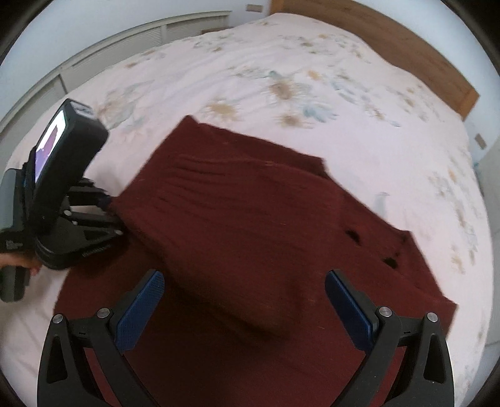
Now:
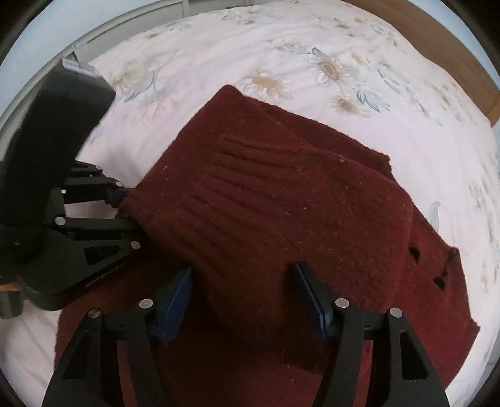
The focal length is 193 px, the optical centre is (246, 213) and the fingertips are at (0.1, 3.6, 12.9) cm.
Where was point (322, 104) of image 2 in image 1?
[268, 122]
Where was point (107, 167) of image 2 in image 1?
[98, 180]
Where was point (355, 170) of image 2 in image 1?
[281, 171]
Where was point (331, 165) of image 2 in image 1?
[261, 169]
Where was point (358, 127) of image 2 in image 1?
[298, 138]
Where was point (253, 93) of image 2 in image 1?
[211, 119]
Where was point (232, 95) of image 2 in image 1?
[190, 124]
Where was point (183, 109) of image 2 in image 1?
[155, 136]
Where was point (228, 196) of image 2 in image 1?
[182, 197]
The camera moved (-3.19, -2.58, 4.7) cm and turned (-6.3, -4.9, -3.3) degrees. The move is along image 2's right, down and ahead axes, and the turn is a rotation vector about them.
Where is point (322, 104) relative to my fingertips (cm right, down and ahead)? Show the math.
Same point in image 1: (268, 122)
Lens distortion: too large to triangulate
Estimated depth ≈ 19.9 cm
Right of the camera ≈ 9.5 cm
Down from the camera ≈ -13.6 cm
Offset = (right, down, depth) − fingertips = (9.5, -13.6, 19.9) − (0.1, 3.6, 12.9) = (9.4, -17.2, 7.0) cm
Would the fingertips close on that exact spot? no
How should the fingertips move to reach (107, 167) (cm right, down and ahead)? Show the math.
Same point in image 1: (98, 180)
Lens distortion: too large to triangulate
Estimated depth ≈ 15.8 cm
Right of the camera ≈ -14.4 cm
Down from the camera ≈ -4.7 cm
Offset = (right, down, depth) − fingertips = (-14.4, -4.7, 15.8) − (0.1, 3.6, 12.9) = (-14.5, -8.3, 2.9) cm
Would the fingertips close on that exact spot? no
